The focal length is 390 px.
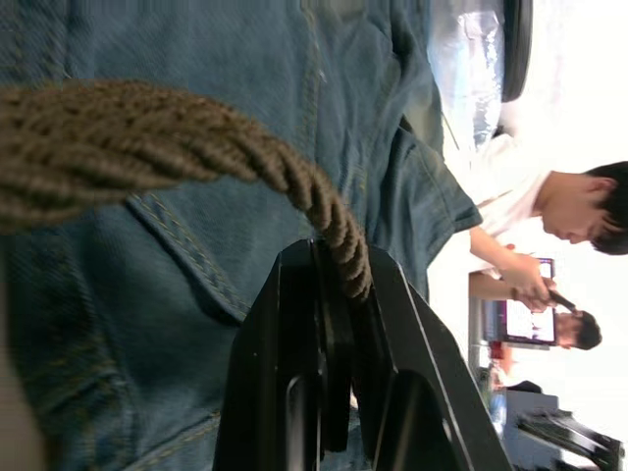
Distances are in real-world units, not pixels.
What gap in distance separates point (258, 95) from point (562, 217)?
3.134 feet

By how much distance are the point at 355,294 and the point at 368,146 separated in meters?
0.194

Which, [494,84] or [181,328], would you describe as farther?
[494,84]

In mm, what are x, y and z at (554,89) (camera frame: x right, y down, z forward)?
(563, -333, 876)

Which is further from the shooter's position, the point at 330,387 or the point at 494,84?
the point at 494,84

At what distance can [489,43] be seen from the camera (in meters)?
0.452

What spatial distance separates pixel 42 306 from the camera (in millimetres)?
96

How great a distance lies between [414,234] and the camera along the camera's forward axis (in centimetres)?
30.1

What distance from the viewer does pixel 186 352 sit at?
12.1cm

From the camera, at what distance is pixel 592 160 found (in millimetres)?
951

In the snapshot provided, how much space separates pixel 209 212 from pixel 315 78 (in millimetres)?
104

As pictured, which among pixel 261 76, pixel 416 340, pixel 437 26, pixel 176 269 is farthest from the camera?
pixel 437 26

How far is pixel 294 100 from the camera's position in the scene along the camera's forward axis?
7.21 inches

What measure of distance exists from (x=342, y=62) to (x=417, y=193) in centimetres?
13.0

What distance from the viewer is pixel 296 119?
0.184 m

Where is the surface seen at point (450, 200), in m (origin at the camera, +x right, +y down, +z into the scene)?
(0.137, -0.033, 0.377)

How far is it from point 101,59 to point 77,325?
7.3cm

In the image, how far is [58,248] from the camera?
98 mm

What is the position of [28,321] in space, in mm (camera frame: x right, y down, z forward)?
(-69, 21, 93)

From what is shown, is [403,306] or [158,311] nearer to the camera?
[403,306]

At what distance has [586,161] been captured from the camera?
953 millimetres

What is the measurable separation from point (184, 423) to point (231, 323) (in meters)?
0.034

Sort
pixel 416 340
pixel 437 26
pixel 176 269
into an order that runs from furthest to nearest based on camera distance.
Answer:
pixel 437 26, pixel 176 269, pixel 416 340
